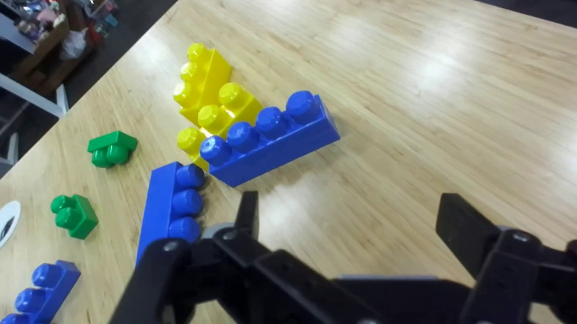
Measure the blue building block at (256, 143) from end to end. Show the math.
Real span ≈ 12.0 cm
Endpoints: (209, 165), (327, 111)
Apparent span = √((327 − 209)² + (165 − 111)²) = 130 px
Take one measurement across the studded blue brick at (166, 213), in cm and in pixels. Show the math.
Real span ≈ 5.0 cm
Endpoints: (144, 210), (193, 218)
Apparent span = √((193 − 144)² + (218 − 210)²) = 50 px
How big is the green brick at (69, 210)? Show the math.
Real span ≈ 6.6 cm
Endpoints: (54, 198), (92, 229)
Apparent span = √((92 − 54)² + (229 − 198)²) = 49 px
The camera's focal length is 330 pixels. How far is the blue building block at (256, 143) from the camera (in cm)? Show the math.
Distance from the camera = focal length × real span / apparent span = 330 × 12.0 / 130 = 30.5 cm
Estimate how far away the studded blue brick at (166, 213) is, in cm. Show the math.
Distance from the camera = focal length × real span / apparent span = 330 × 5.0 / 50 = 33.0 cm
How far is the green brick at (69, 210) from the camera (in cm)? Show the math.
Distance from the camera = focal length × real span / apparent span = 330 × 6.6 / 49 = 44.4 cm
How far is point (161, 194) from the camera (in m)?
0.340
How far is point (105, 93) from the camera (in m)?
0.594
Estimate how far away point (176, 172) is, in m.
0.355
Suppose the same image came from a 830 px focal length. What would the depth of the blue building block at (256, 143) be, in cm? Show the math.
Distance from the camera = focal length × real span / apparent span = 830 × 12.0 / 130 = 76.6 cm
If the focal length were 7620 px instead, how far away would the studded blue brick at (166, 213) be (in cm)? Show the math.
Distance from the camera = focal length × real span / apparent span = 7620 × 5.0 / 50 = 762.0 cm
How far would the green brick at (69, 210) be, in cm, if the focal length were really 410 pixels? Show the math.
Distance from the camera = focal length × real span / apparent span = 410 × 6.6 / 49 = 55.2 cm
